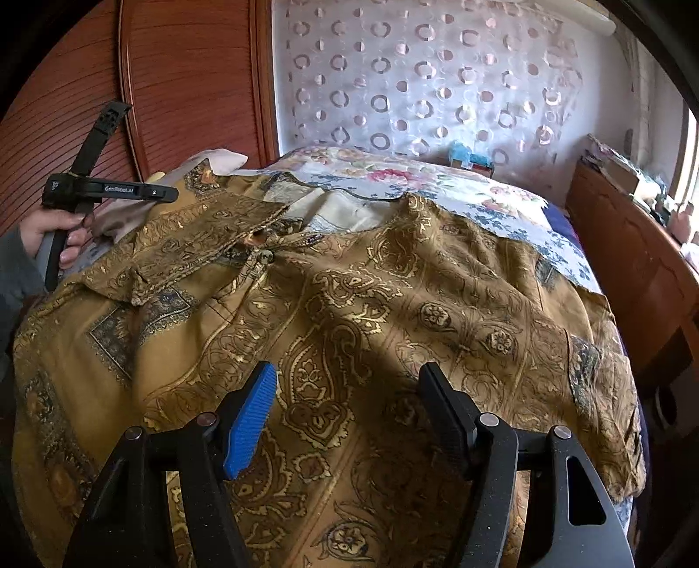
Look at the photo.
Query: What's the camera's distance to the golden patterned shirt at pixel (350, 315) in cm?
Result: Approx. 15.1 cm.
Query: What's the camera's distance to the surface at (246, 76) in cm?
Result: Approx. 87.0 cm.
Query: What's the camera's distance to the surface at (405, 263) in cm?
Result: Approx. 19.7 cm.
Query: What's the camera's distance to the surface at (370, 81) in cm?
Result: Approx. 150.7 cm.
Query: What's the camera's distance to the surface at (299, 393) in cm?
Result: Approx. 13.0 cm.
